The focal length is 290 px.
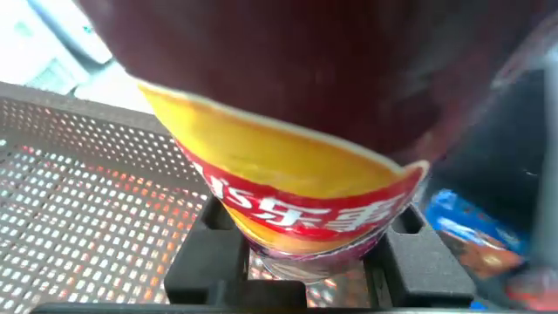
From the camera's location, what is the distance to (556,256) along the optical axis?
1.359 ft

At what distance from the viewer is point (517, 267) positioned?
462mm

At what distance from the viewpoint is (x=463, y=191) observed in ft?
1.62
